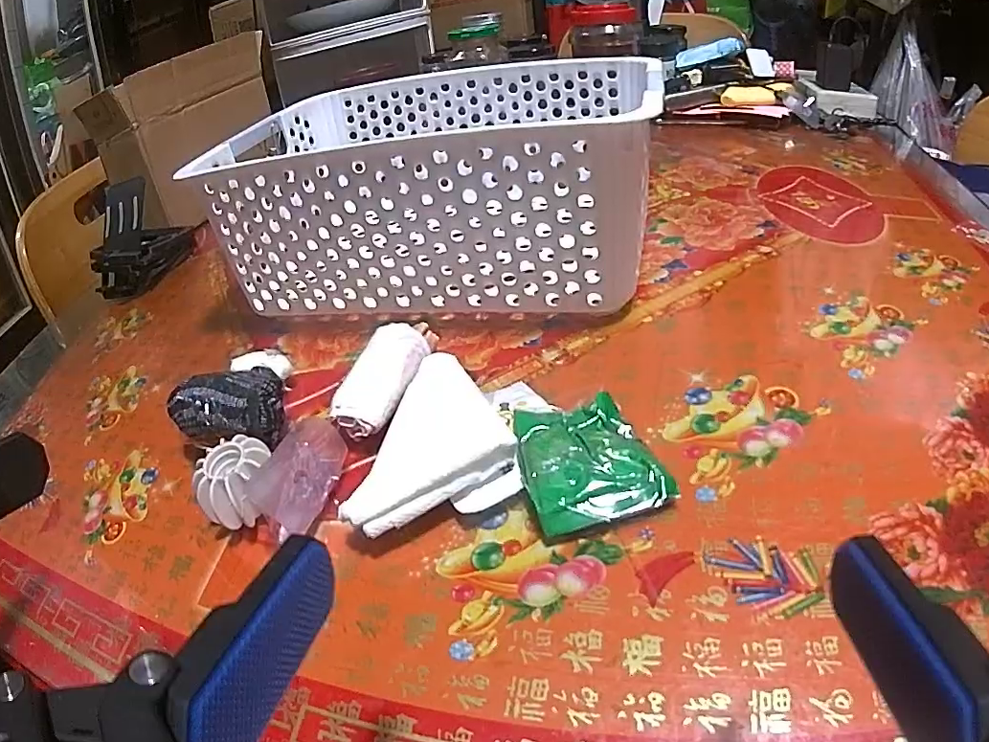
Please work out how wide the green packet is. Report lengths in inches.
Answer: Around 2.1 inches.
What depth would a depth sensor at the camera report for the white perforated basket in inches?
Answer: Around 11.0 inches.
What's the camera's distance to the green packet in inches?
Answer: Around 9.3 inches.
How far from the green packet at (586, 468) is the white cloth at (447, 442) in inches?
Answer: Around 2.3 inches.
